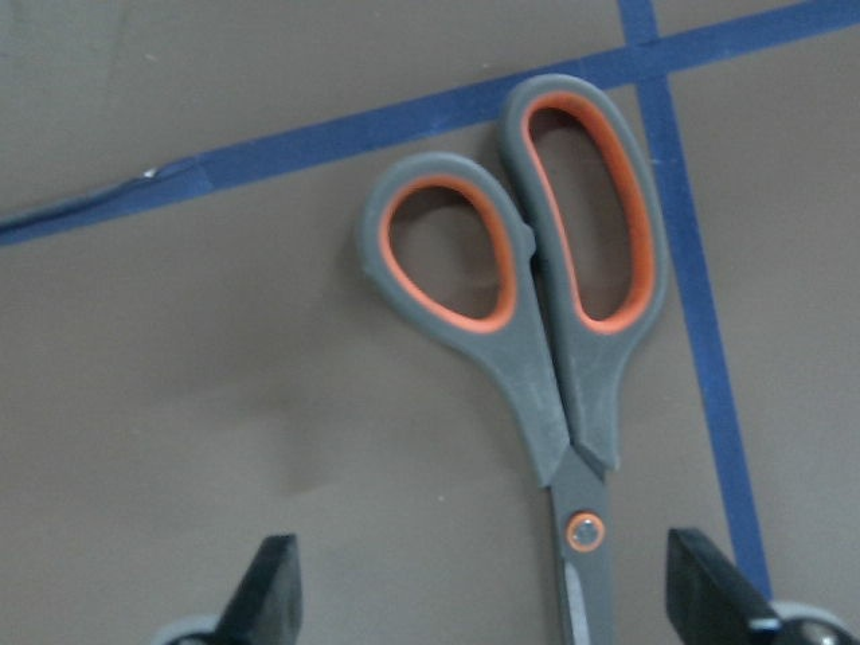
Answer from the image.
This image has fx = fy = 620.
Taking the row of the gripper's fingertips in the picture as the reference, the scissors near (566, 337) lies above it.
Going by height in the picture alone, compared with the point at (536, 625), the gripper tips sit higher.
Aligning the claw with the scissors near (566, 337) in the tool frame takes 2.2 cm to the right and 5.4 cm up.
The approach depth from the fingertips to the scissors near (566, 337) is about 0.5 cm.
